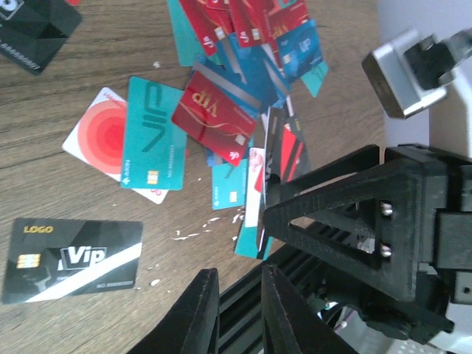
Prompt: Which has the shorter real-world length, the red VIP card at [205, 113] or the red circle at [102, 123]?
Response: red circle

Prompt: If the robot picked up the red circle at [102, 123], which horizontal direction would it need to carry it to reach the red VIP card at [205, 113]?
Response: right

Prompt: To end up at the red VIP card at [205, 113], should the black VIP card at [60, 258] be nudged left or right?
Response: right

